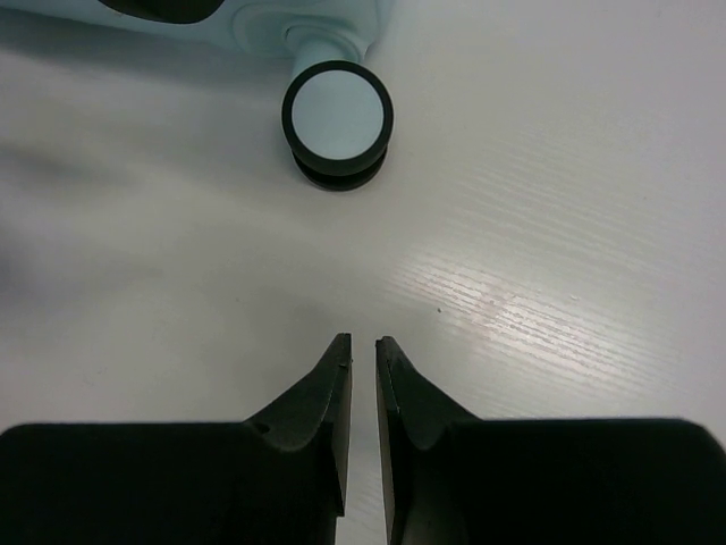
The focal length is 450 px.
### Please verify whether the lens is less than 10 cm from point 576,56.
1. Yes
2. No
2

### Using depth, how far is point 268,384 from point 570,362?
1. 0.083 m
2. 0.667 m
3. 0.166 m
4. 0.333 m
3

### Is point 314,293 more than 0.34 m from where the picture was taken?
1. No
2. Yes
1

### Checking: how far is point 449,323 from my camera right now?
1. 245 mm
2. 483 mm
1

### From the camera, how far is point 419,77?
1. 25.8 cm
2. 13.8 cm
1

